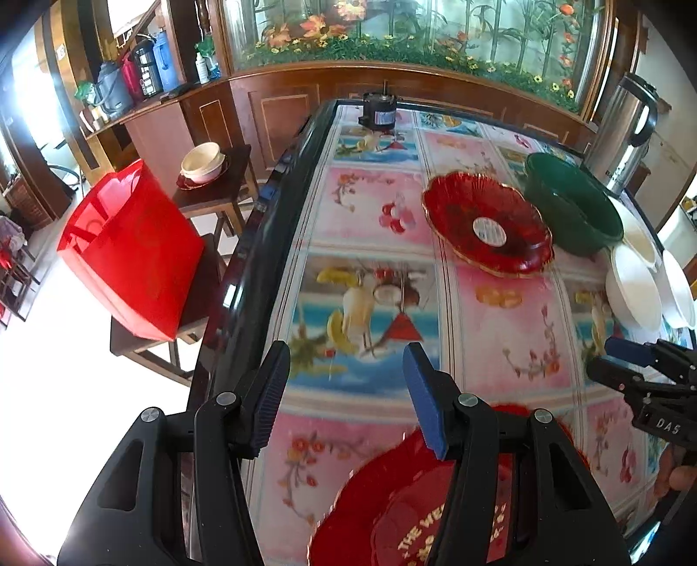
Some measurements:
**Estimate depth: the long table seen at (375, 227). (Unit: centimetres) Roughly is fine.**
~28 centimetres.

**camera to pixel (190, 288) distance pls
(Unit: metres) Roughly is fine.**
~0.53 metres.

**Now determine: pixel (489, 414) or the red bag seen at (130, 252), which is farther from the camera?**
The red bag seen at (130, 252).

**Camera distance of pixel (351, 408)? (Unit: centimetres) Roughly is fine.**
~18 centimetres.

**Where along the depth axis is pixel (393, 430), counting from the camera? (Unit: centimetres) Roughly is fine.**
~17 centimetres.

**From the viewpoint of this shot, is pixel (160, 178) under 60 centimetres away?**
No.

